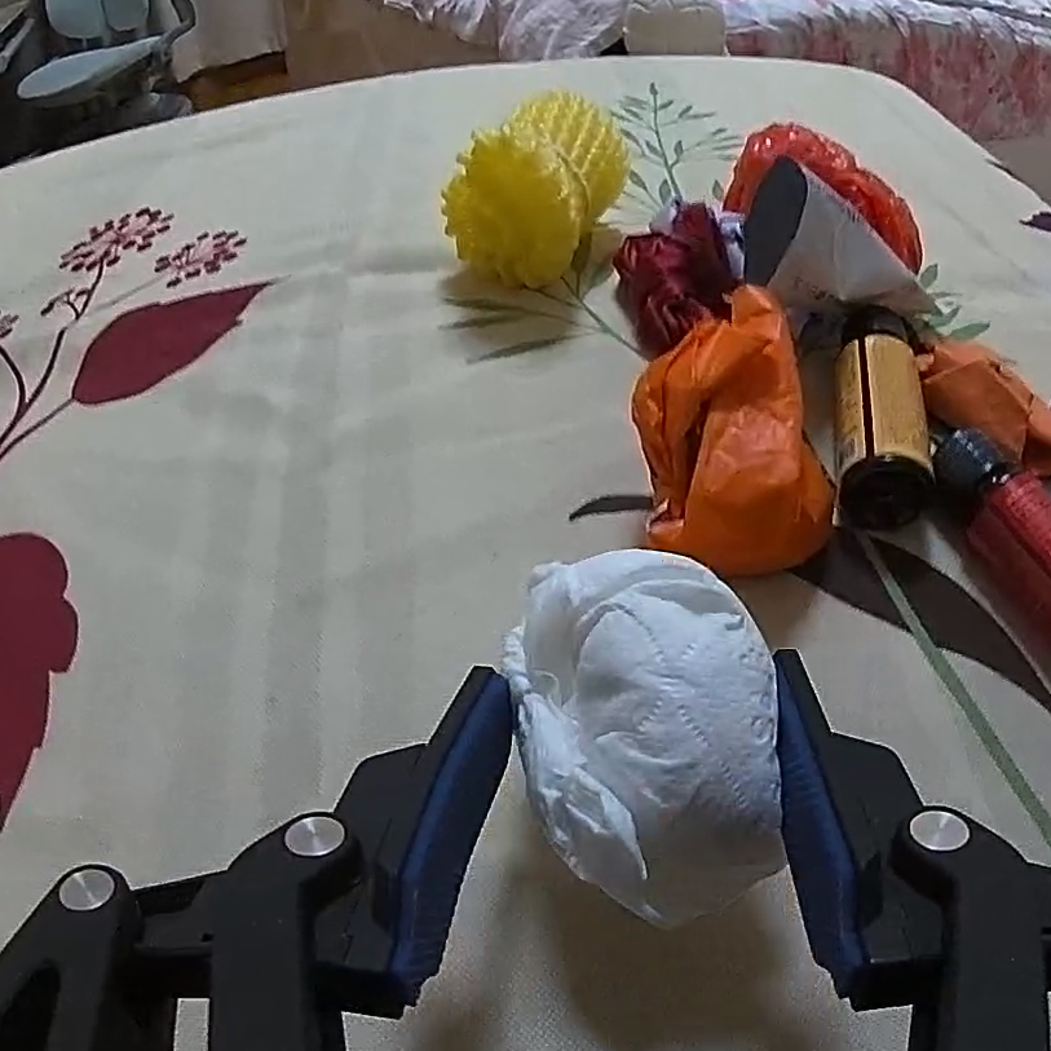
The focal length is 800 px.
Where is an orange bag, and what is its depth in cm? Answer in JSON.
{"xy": [746, 497], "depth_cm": 15.7}
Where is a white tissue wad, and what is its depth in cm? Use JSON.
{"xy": [645, 689], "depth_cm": 10.3}
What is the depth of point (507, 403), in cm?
21.5
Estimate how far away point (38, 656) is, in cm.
15.1
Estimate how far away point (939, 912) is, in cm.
6.6
